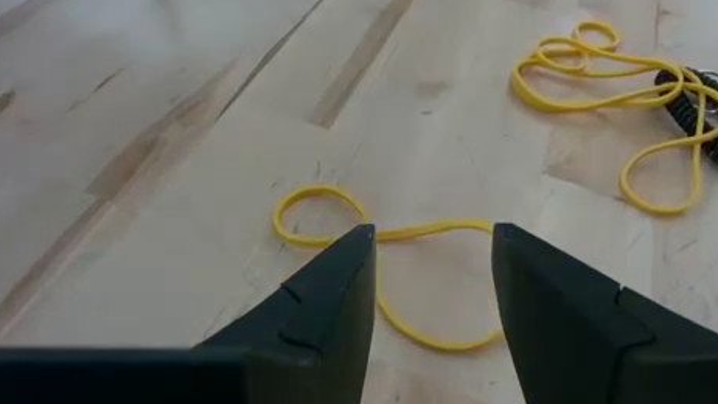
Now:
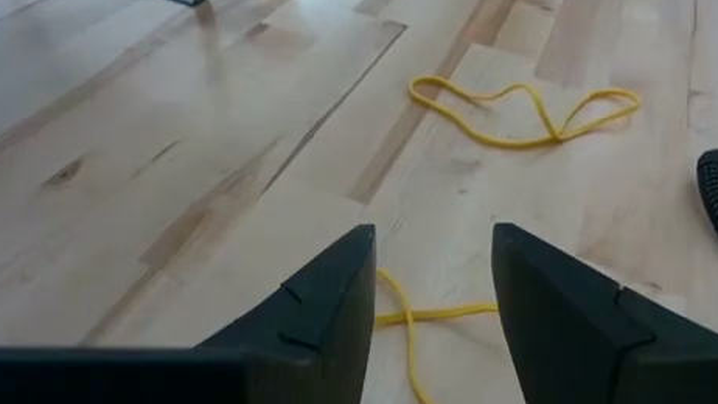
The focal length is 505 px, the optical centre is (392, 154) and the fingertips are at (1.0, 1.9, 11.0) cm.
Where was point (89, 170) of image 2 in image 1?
[22, 101]
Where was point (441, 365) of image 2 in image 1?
[408, 284]
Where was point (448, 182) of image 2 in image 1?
[411, 104]
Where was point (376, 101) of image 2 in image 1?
[336, 23]
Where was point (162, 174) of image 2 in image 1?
[105, 104]
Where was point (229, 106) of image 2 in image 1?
[178, 32]
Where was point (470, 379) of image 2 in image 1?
[437, 295]
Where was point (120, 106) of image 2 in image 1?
[55, 34]
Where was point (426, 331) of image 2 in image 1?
[391, 251]
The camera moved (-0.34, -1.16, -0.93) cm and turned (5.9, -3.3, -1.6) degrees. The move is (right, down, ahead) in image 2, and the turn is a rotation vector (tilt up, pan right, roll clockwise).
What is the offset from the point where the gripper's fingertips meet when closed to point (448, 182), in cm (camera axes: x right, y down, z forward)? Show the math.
Match in image 1: (411, 104)
Lens distortion: small
Without the rotation = (411, 104) rotated by (-5.9, 3.3, 1.6) degrees = (441, 157)
Shift in y = 157 - 182 = -25 px
Pixels from centre = 157 - 154 = 3 px
Depth = (focal length · move down - pixels from centre · move ahead) / shift = (505 · (-1.16) - 3 · (-0.93)) / (-25) = (-585.8 - (-2.79)) / (-25) = -583.01 / (-25) = 23.3 cm
Right of the camera = (x - centre x) · depth / focal length = (448 - 392) · 23.3 / 505 = 2.6 cm
Down from the camera = (y - centre y) · depth / focal length = (182 - 154) · 23.3 / 505 = 1.3 cm
Offset = (right, down, depth) - fingertips = (2.6, 1.3, 23.3) - (1.0, 1.9, 11.0) = (1.6, -0.6, 12.3) cm
Would the fingertips close on that exact spot? no
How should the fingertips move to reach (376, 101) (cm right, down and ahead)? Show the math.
Match in image 1: (336, 23)
Lens distortion: small
Without the rotation = (336, 23) rotated by (-5.9, 3.3, 1.6) degrees = (369, 77)
Shift in y = 77 - 101 = -24 px
Pixels from centre = 77 - 154 = -77 px
Depth = (focal length · move down - pixels from centre · move ahead) / shift = (505 · (-1.16) - (-77) · (-0.93)) / (-24) = (-585.8 - 71.61) / (-24) = -657.41 / (-24) = 27.4 cm
Right of the camera = (x - centre x) · depth / focal length = (376 - 392) · 27.4 / 505 = -0.9 cm
Down from the camera = (y - centre y) · depth / focal length = (101 - 154) · 27.4 / 505 = -2.9 cm
Offset = (right, down, depth) - fingertips = (-0.9, -2.9, 27.4) - (1.0, 1.9, 11.0) = (-1.9, -4.8, 16.4) cm
Would the fingertips close on that exact spot? no
